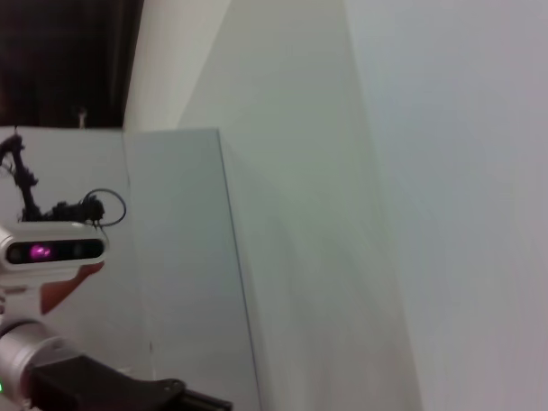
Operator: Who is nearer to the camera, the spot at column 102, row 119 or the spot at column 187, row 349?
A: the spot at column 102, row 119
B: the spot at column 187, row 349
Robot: B
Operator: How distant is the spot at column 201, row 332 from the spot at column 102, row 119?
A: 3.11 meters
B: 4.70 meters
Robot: B
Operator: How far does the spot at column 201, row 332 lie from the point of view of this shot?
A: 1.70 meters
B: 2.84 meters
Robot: A
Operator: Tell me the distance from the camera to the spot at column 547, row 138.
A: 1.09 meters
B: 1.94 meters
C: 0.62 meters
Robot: C
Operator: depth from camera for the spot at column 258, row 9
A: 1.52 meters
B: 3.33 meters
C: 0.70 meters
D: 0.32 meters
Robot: A
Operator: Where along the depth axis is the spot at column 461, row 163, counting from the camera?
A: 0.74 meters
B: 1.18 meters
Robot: A
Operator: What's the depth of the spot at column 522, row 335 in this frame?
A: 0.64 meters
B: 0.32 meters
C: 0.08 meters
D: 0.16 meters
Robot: A
